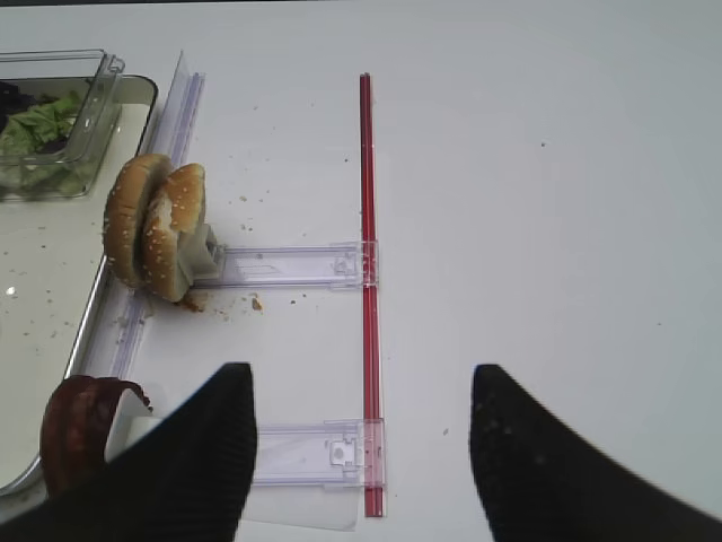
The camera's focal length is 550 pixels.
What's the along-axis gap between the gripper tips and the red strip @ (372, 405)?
about 186 millimetres
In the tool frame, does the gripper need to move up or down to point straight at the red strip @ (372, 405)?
down
